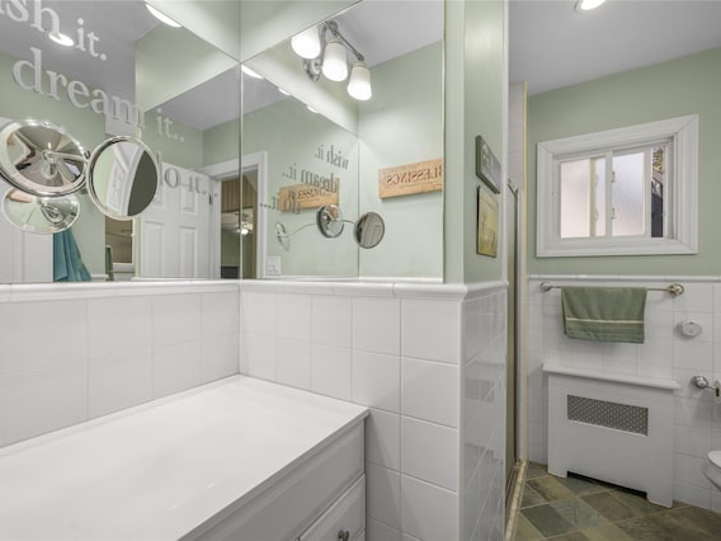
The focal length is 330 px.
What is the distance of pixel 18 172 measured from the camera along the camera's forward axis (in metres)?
0.68

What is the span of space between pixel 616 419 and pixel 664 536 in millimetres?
515

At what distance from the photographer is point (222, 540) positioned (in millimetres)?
506

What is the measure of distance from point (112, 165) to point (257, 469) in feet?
2.63

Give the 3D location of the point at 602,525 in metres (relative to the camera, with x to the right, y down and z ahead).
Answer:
(1.19, 1.25, 1.63)

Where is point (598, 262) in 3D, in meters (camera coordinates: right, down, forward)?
(1.45, -0.05, 2.03)

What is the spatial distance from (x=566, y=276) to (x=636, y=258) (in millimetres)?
364

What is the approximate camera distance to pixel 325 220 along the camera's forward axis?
45.0 inches

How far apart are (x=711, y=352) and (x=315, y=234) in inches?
85.0

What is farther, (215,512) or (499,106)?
(499,106)

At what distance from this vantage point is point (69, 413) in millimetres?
766

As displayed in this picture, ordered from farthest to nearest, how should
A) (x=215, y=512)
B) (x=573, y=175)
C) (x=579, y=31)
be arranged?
(x=573, y=175) > (x=579, y=31) > (x=215, y=512)

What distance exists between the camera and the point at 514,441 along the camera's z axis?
2.06 m

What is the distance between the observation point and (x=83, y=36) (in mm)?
783

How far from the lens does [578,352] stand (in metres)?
2.04

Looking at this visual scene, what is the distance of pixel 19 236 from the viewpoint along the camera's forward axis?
2.27 feet

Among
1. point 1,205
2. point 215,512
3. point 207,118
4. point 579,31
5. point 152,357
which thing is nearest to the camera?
point 215,512

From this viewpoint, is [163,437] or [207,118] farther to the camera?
[207,118]

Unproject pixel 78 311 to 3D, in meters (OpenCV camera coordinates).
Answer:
(-0.68, 0.10, 0.78)

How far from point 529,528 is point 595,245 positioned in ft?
5.26

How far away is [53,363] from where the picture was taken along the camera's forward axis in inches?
29.3

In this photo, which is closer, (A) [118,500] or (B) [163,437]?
(A) [118,500]

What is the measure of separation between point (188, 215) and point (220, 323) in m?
0.38
